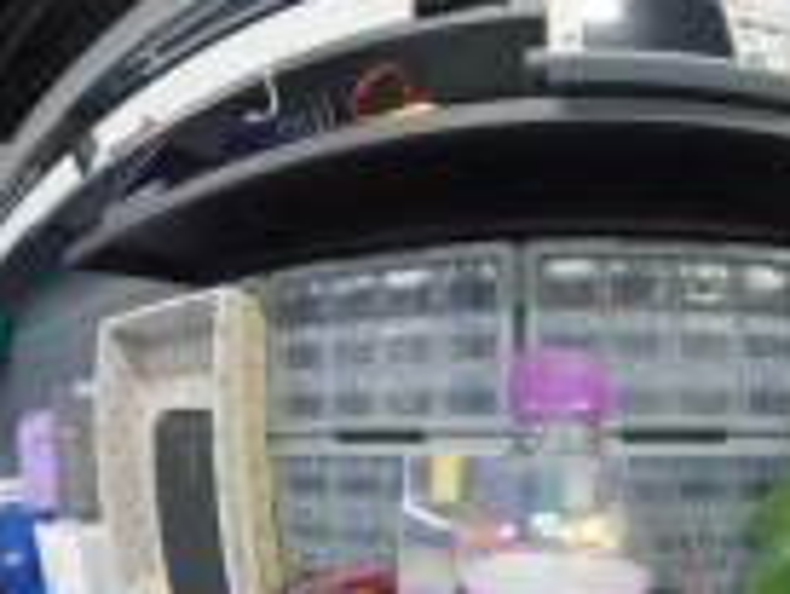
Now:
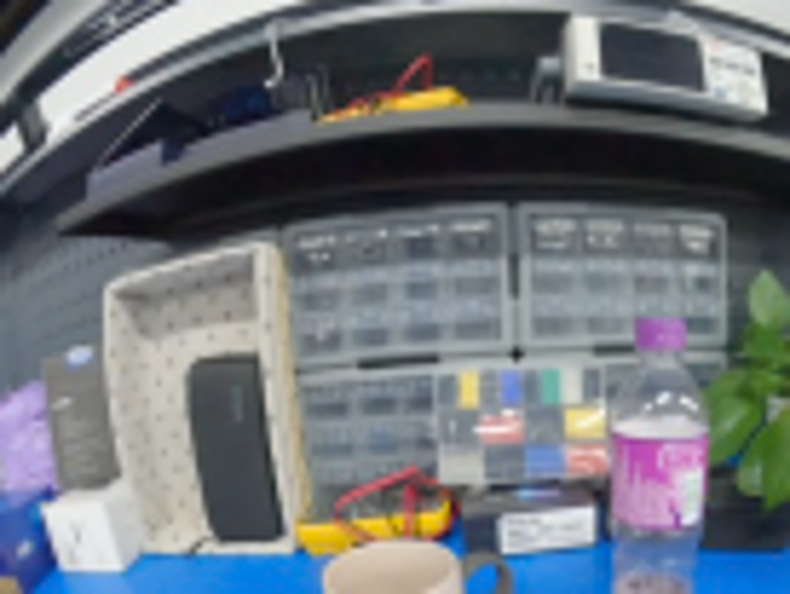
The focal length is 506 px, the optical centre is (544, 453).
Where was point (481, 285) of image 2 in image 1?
[478, 346]
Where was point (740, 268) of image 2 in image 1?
out of view
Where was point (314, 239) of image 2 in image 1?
[299, 287]
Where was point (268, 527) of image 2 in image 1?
out of view
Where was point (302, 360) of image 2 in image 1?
[280, 424]
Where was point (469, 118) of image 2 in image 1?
[429, 125]
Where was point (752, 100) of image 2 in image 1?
out of view
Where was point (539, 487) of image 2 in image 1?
out of view
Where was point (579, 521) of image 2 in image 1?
out of view
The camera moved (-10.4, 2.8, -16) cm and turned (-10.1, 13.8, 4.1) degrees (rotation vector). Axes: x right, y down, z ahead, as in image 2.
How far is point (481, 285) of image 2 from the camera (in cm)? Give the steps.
Match in image 1: (478, 346)
Lens distortion: too large to triangulate
Depth by eye ≈ 57.0 cm
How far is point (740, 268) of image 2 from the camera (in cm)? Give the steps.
Match in image 1: out of view, so can't triangulate
Depth by eye ≈ 79.1 cm
